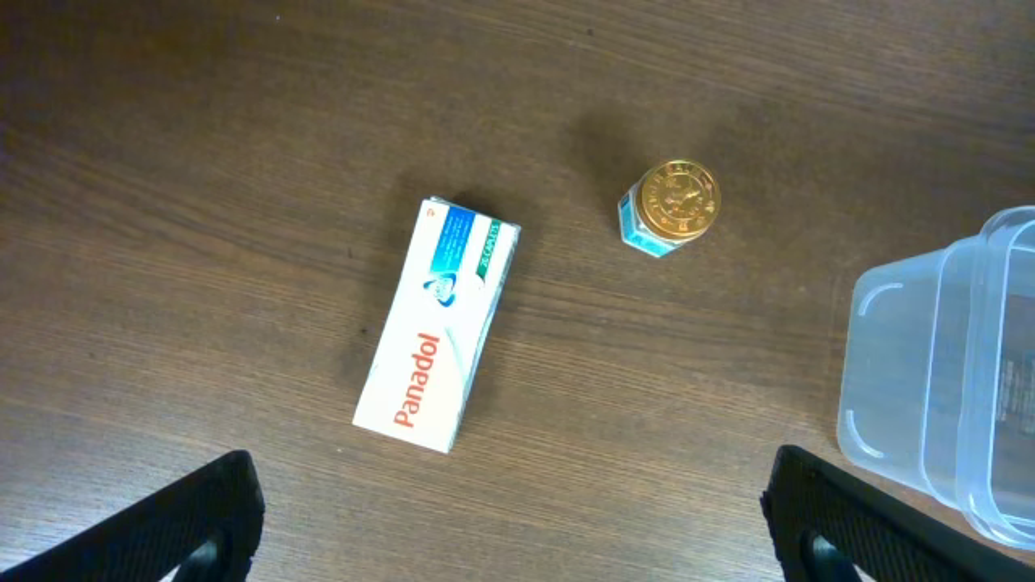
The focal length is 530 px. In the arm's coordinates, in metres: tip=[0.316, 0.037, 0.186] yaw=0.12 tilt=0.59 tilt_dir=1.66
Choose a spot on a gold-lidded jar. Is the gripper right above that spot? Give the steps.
Gold-lidded jar: at (670, 204)
Spot straight below the gripper: (509, 399)
Offset right in the picture ≈ 0.076 m
Offset up in the picture ≈ 0.097 m
Picture right, in the arm's axes = (cos(yaw), sin(yaw)) = (cos(0.12), sin(0.12)) = (0.993, 0.120)
Picture up, in the arm's axes = (-sin(yaw), cos(yaw)) = (-0.120, 0.993)
Move = offset right × picture right + offset up × picture up = 0.076 × (0.993, 0.120) + 0.097 × (-0.120, 0.993) = (0.064, 0.105) m
Target = tip + move = (0.316, 0.037) + (0.064, 0.105) = (0.380, 0.142) m
Length of the move = √(0.064² + 0.105²) = 0.123 m
Lined up (within 0.02 m)? 0.123 ≥ 0.02, so no
